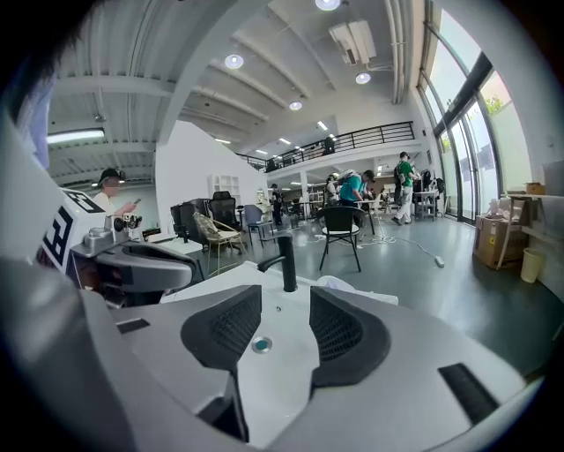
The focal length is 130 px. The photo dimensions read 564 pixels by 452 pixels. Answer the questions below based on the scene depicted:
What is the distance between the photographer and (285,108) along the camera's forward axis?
5454 millimetres

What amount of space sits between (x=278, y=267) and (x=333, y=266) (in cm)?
63.9

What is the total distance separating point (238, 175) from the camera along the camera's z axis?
15.092ft

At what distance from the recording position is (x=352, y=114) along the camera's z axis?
429.0cm

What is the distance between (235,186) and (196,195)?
4.863 feet

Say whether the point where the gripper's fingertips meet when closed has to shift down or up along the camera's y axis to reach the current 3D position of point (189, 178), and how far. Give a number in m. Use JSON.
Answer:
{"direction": "up", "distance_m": 1.223}

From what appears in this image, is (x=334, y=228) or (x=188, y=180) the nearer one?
(x=334, y=228)

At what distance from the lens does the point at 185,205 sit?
7.721 ft

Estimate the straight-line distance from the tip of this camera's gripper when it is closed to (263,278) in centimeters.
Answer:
41.2

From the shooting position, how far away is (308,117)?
522.6 centimetres

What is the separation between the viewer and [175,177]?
2.629m

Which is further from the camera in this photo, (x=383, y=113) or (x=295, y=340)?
(x=383, y=113)

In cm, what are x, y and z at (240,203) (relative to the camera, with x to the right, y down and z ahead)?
(-153.4, -67.6, 454.7)

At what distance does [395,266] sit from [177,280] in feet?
5.664

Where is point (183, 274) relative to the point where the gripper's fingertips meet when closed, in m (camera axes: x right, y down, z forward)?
(-0.099, 0.001, 0.011)

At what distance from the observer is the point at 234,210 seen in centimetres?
257.8

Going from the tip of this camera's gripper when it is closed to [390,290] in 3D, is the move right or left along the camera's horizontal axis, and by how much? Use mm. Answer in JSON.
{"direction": "right", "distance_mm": 885}

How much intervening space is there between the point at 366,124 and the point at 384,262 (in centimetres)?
564.4

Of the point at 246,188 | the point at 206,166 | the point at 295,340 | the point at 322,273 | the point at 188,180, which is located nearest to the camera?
the point at 295,340

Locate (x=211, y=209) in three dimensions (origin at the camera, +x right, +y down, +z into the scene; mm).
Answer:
(-1409, -253, 2401)

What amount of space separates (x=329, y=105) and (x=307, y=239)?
19.766 feet

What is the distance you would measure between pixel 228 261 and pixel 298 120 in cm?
670.6

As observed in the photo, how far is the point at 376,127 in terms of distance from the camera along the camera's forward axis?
3848mm

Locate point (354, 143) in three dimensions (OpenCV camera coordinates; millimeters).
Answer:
(2925, -3272, 4684)

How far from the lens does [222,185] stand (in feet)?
13.146

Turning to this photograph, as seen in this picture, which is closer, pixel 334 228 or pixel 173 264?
pixel 173 264

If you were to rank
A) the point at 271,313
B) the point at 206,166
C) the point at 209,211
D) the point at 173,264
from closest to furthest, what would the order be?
the point at 173,264 → the point at 271,313 → the point at 209,211 → the point at 206,166
